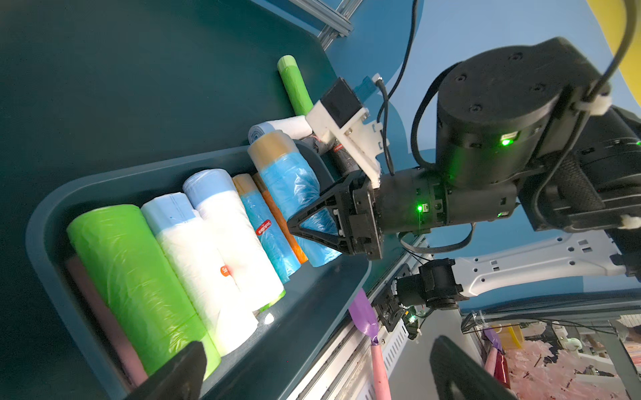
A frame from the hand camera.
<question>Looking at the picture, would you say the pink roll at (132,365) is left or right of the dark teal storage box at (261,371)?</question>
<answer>left</answer>
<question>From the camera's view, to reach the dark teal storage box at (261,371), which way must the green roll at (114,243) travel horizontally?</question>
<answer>right</answer>
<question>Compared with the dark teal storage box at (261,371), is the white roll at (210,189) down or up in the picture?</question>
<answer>up</answer>
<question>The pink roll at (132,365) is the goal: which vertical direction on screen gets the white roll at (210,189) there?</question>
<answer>down</answer>
